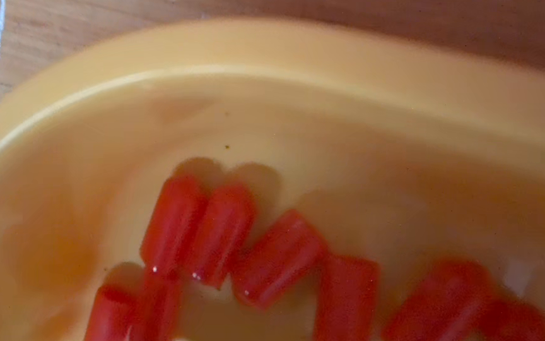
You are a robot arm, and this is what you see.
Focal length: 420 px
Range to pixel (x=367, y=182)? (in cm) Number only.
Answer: 10.9
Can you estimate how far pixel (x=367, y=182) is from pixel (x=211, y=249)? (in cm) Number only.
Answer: 3.8
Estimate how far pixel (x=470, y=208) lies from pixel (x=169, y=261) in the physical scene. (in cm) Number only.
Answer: 6.6
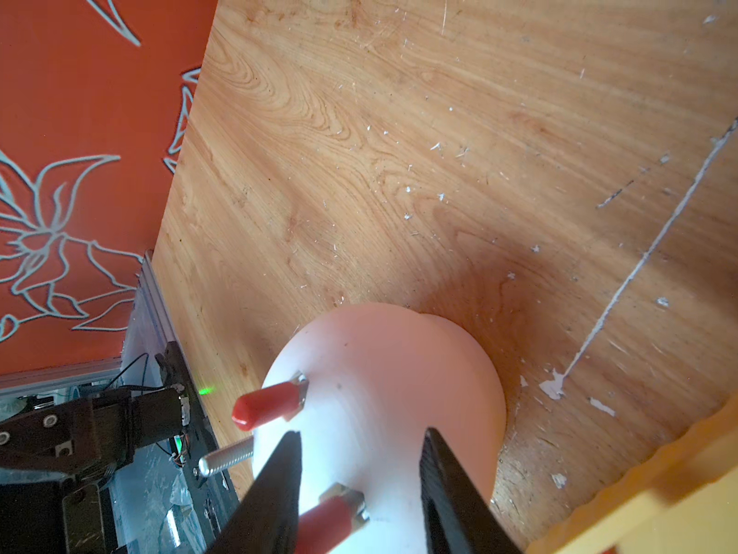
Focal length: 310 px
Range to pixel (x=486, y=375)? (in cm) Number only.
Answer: 17.2
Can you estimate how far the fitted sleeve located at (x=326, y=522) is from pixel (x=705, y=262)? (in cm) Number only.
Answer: 17.5
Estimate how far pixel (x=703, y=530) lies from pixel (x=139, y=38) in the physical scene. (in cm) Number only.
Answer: 68.6
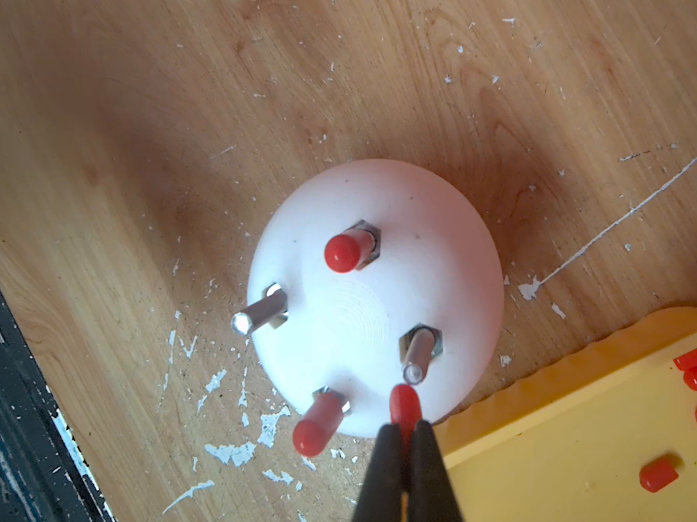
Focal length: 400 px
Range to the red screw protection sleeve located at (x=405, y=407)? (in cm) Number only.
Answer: 10.6
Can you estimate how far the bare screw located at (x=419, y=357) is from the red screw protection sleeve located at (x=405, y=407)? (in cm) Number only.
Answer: 2.6
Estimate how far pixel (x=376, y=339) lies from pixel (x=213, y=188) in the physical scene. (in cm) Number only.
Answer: 19.2
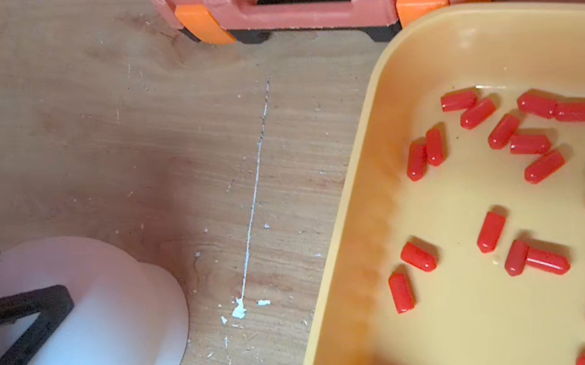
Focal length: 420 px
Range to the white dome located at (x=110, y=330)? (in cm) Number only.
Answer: 27.5
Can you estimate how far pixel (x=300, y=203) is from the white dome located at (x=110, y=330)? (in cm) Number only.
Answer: 14.1
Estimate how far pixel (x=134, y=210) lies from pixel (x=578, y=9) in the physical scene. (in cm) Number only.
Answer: 36.3
